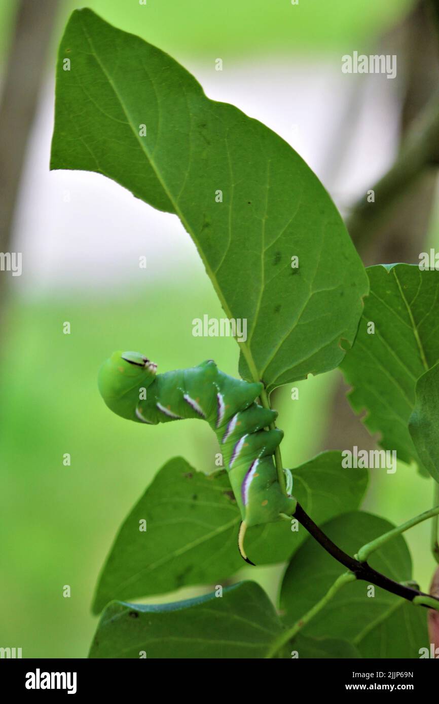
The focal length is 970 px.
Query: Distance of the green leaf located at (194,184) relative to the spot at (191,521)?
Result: 9.3 centimetres
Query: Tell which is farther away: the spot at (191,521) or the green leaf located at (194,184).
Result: the spot at (191,521)
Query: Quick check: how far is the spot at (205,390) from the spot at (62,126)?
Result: 6.4 centimetres
